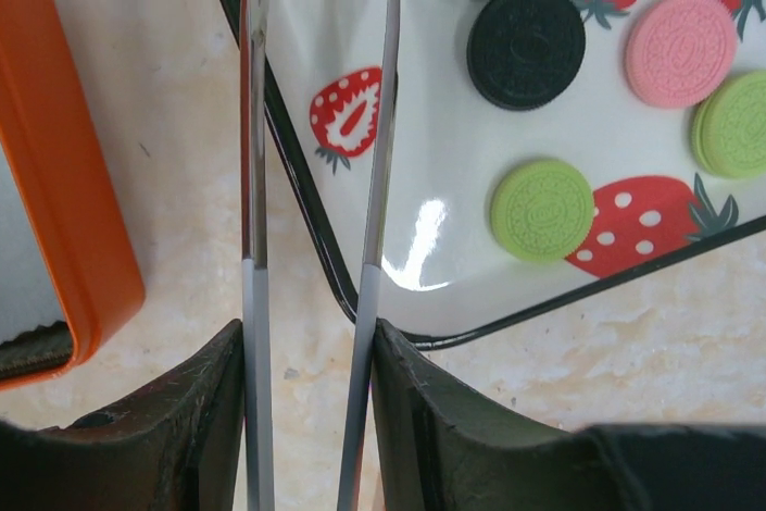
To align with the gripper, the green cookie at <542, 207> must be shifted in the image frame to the left.
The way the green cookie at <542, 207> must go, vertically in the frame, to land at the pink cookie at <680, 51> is up.
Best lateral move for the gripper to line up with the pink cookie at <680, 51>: right.
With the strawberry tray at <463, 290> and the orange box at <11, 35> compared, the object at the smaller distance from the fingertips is the strawberry tray.
